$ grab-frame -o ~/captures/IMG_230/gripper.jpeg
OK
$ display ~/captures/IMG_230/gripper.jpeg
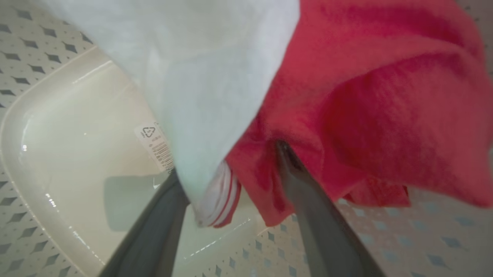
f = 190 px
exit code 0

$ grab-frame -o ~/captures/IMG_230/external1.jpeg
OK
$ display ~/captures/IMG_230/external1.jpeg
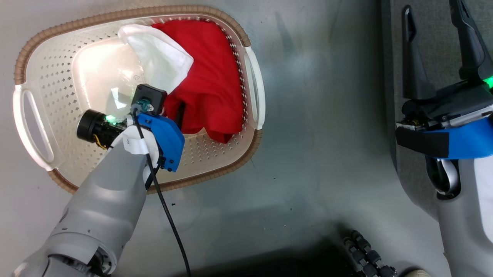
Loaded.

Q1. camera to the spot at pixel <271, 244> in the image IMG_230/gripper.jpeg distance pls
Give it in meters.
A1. about 0.144 m

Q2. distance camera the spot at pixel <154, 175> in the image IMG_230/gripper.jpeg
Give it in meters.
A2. about 0.153 m

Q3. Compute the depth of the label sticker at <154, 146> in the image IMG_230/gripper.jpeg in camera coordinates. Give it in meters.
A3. about 0.150 m

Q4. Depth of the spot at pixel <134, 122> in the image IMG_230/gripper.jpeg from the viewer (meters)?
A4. about 0.146 m

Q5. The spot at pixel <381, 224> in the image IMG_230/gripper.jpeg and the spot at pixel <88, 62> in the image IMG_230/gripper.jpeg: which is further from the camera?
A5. the spot at pixel <88, 62> in the image IMG_230/gripper.jpeg

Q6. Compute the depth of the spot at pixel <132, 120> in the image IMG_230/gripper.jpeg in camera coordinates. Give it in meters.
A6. about 0.145 m

